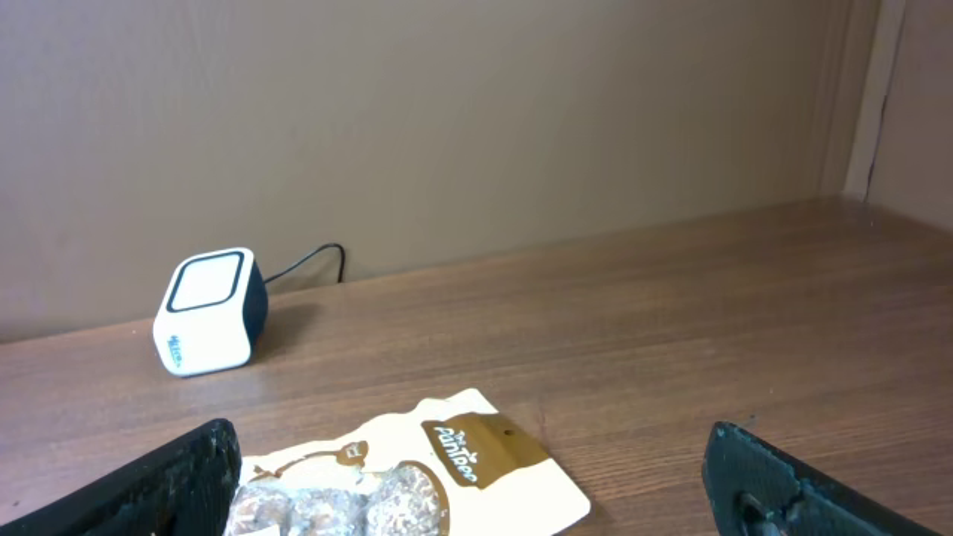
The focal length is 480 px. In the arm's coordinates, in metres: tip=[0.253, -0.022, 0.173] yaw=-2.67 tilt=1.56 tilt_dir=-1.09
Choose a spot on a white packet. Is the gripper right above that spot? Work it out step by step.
White packet: pixel (438, 471)
Spot straight below the gripper: below the picture
Error right in the picture: about -0.046 m
Error up in the picture: about 0.140 m
Picture right, in the arm's axes = (cos(yaw), sin(yaw)) = (cos(-2.67), sin(-2.67)) = (-0.891, -0.454)
Picture up, in the arm's axes = (-sin(yaw), cos(yaw)) = (0.454, -0.891)
Move = error right * picture right + error up * picture up = -0.046 * (-0.891, -0.454) + 0.140 * (0.454, -0.891) = (0.105, -0.104) m
Target = tip + move = (0.253, -0.022) + (0.105, -0.104) = (0.358, -0.126) m
Length of the move = sqrt(0.105^2 + (-0.104)^2) = 0.148 m
Lined up (within 0.02 m)? 0.148 >= 0.02, so no
